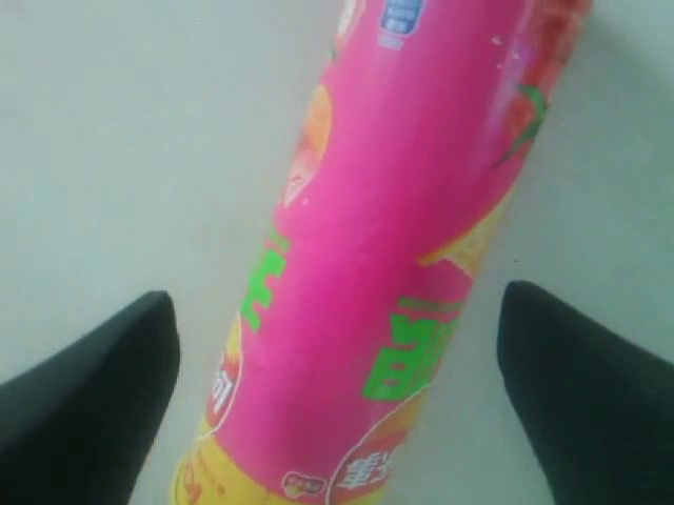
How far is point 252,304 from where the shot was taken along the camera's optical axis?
13.4 centimetres

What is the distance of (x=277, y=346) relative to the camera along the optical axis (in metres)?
0.126

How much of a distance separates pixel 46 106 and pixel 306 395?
152 mm

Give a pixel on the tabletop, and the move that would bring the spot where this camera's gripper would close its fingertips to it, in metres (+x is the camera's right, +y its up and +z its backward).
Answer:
(116, 137), offset (-0.083, 0.066, -0.075)

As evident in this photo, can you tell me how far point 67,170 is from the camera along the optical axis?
0.199 metres

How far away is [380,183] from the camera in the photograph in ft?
0.378

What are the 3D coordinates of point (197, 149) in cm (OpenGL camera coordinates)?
(-5.0, 2.9, -19.1)

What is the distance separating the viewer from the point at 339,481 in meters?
0.130

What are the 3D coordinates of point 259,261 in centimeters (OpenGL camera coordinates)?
(-2.0, -0.9, -13.8)

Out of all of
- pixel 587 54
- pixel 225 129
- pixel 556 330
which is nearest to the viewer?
pixel 556 330

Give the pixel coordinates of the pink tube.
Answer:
[401, 209]

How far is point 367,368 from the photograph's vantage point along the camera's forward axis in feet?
0.405

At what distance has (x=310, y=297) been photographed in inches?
4.80

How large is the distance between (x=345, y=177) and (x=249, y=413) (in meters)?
0.063

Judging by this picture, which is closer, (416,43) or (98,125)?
(416,43)

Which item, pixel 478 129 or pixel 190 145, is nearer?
pixel 478 129

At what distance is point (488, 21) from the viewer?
109mm

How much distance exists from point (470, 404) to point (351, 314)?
9.3cm

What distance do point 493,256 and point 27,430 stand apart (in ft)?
0.484
